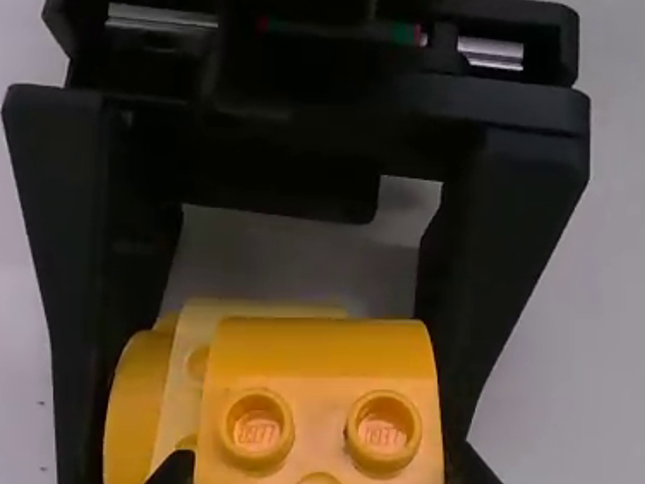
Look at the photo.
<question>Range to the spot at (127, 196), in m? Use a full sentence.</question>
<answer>The camera sees the spot at (127, 196) at a depth of 0.128 meters.</answer>
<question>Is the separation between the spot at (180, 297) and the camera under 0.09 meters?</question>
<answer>no</answer>
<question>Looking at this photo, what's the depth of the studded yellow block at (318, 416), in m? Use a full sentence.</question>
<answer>Measured from the camera, the studded yellow block at (318, 416) is 0.085 meters away.</answer>
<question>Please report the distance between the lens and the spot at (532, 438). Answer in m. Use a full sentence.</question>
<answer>From the look of it, the spot at (532, 438) is 0.155 meters from the camera.</answer>
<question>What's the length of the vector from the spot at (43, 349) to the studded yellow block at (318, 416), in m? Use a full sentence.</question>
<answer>The segment joining the spot at (43, 349) and the studded yellow block at (318, 416) has a length of 0.101 meters.</answer>
